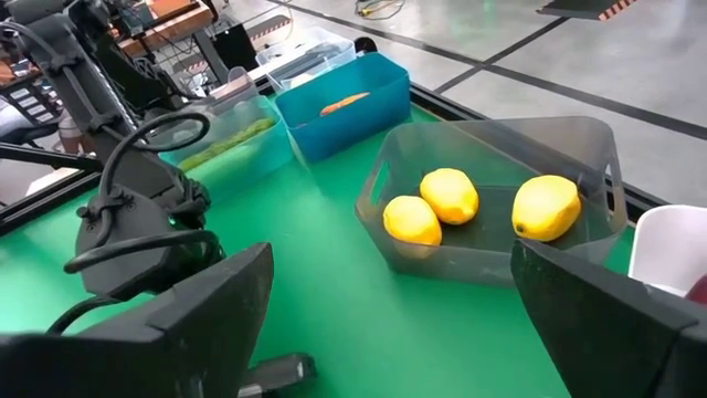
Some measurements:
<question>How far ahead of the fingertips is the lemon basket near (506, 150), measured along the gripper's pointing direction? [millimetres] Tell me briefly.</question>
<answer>Around 274mm to go.</answer>
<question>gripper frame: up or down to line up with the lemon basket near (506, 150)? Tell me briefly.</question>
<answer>It's down.</answer>
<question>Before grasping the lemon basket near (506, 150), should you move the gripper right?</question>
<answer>yes</answer>
